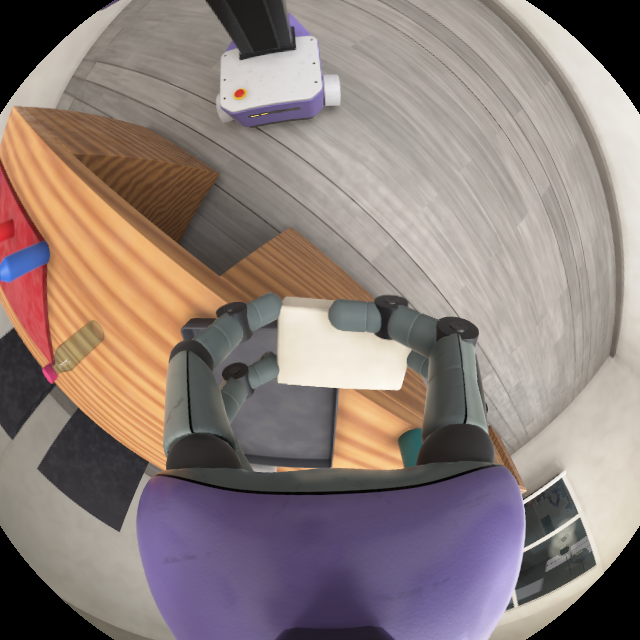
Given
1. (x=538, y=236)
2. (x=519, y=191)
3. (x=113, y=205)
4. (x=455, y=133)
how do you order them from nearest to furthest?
(x=113, y=205) < (x=455, y=133) < (x=519, y=191) < (x=538, y=236)

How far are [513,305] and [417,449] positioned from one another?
4.212ft

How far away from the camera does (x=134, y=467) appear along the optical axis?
2.289 ft

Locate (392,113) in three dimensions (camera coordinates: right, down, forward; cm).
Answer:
(29.9, -85.3, 64.1)

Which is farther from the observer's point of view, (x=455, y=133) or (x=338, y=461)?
(x=455, y=133)

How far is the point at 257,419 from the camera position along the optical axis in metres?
0.324

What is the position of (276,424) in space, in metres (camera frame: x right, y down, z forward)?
(-0.068, 0.163, 0.329)

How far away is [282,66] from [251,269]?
0.719 meters

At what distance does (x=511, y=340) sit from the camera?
1154mm

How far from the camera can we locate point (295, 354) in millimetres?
130

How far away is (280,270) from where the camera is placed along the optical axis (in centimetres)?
42.6

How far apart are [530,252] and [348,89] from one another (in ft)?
4.118

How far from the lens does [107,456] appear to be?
0.620 metres

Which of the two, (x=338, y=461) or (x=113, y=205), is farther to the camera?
(x=338, y=461)

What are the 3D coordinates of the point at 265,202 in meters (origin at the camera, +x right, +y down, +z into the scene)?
(-0.224, -0.483, 0.841)

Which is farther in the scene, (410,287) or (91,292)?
(410,287)

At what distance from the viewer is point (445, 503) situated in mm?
23

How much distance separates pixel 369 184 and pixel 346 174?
3.99 inches

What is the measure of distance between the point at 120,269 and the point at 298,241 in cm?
60.9

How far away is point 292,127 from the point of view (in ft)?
2.256

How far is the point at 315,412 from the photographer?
0.312 meters

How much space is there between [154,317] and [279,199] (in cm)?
76.7

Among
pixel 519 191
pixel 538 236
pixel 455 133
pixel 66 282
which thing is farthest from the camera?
pixel 538 236
